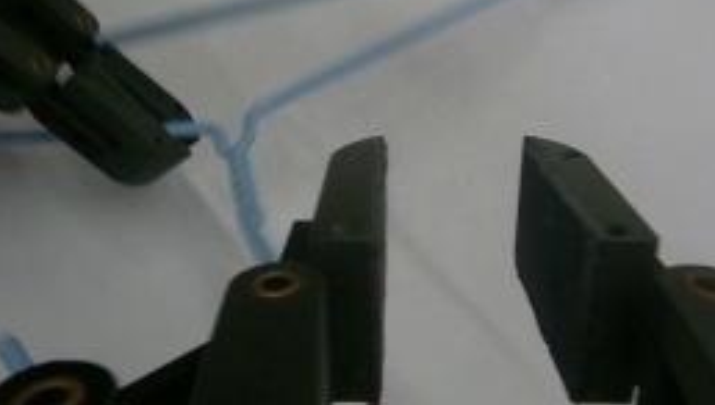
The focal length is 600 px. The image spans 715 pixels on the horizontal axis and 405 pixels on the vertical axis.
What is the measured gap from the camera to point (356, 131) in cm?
22.1

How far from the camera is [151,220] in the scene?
0.21 metres

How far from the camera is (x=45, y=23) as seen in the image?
6.71 inches

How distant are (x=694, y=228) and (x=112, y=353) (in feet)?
0.63

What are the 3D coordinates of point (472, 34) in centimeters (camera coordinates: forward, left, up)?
(23.6, -4.7, 6.8)

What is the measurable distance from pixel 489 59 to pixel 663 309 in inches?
7.01

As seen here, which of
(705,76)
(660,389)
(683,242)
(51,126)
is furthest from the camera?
(705,76)

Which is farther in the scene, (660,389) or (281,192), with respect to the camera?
(281,192)

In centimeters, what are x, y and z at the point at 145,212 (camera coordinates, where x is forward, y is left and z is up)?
(21.3, 7.3, -0.3)

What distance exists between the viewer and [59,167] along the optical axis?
0.731 feet

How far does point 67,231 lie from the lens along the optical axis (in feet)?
0.70

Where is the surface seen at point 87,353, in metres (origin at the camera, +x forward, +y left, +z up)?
(0.195, 0.083, -0.046)

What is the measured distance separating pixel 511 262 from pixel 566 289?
11.9 cm

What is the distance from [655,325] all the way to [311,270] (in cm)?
4.1

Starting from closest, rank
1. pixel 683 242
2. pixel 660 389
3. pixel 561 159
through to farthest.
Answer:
pixel 660 389 < pixel 561 159 < pixel 683 242

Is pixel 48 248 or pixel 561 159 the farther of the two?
pixel 48 248

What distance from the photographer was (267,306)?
0.07 m

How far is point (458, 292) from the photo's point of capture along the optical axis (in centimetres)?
19.4

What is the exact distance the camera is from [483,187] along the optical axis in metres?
0.21

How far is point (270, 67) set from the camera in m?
0.24

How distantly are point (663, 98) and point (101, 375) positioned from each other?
0.22 metres

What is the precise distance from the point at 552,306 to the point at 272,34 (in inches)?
7.39
